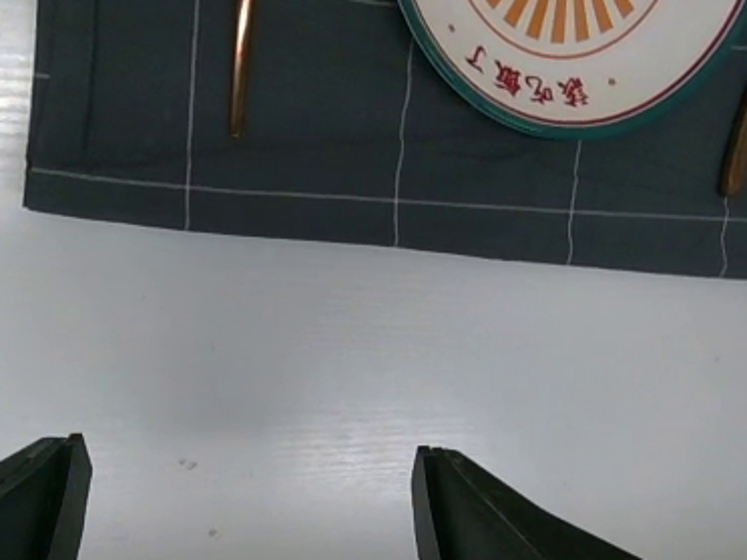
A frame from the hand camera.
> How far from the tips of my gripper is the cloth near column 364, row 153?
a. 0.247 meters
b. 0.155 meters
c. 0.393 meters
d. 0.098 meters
a
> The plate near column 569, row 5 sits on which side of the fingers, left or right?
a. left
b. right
b
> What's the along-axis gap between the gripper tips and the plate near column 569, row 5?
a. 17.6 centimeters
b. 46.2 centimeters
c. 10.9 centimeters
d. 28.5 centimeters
d
